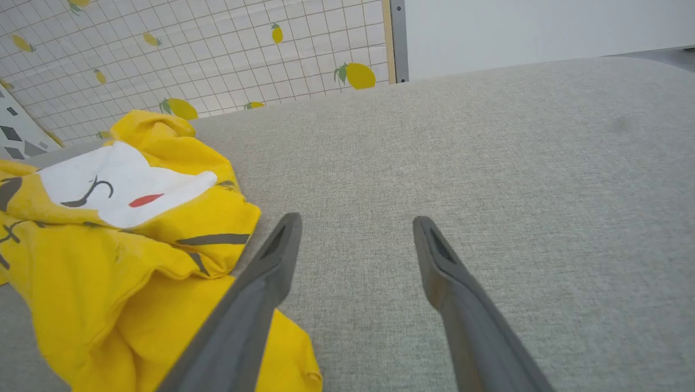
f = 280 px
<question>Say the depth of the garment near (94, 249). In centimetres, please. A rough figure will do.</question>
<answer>Depth: 16 centimetres.</answer>
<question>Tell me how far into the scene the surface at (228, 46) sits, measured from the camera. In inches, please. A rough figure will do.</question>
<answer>30 inches.</answer>
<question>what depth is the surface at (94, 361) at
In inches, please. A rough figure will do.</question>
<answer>I'd estimate 5 inches.</answer>
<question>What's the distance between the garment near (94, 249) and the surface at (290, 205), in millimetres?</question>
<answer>Roughly 120 millimetres.</answer>
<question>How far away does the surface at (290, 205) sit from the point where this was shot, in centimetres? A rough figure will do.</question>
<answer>Around 20 centimetres.</answer>
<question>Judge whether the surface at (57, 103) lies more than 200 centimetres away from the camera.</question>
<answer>Nope.</answer>
